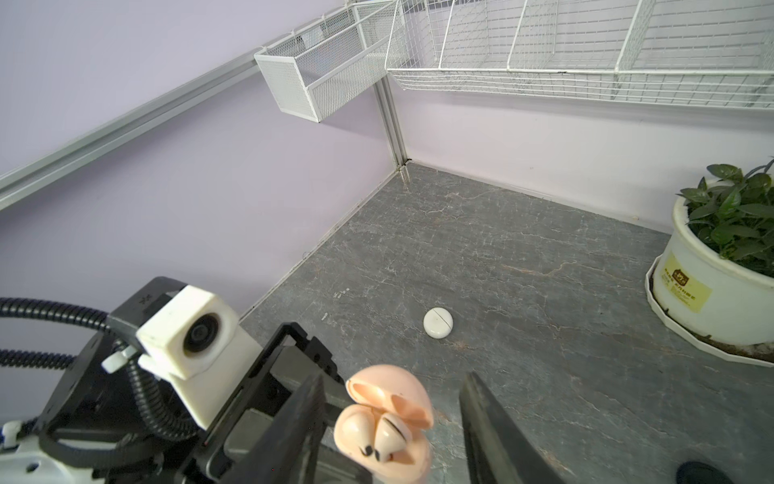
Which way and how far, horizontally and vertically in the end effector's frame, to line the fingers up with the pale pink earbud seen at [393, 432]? right by 2 millimeters and down by 44 millimeters
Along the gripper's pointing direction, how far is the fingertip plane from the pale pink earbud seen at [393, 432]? 10 millimeters
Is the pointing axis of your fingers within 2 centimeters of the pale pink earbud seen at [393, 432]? nope
